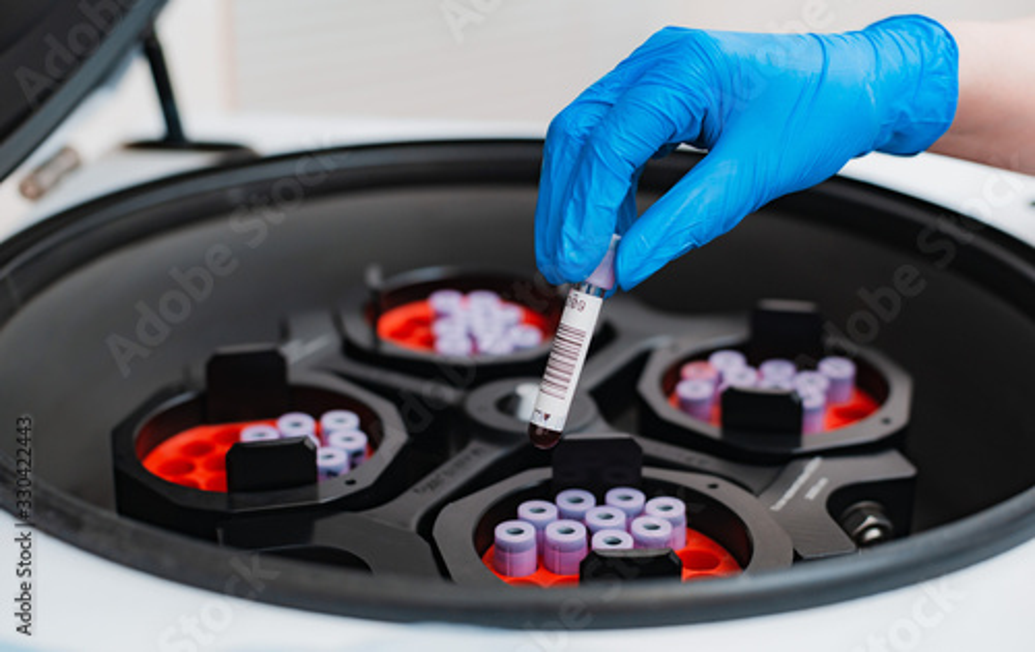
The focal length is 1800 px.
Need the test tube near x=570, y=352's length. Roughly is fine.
Somewhere around 8 centimeters.

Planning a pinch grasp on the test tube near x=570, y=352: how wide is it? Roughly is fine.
Maybe 1 centimeter.

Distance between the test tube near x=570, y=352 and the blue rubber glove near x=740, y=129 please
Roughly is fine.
About 10 centimeters apart.

